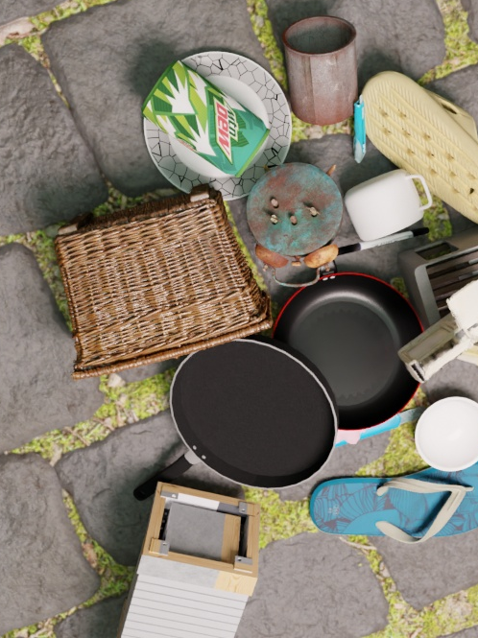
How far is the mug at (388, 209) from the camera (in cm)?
114.8
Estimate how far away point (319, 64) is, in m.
1.06
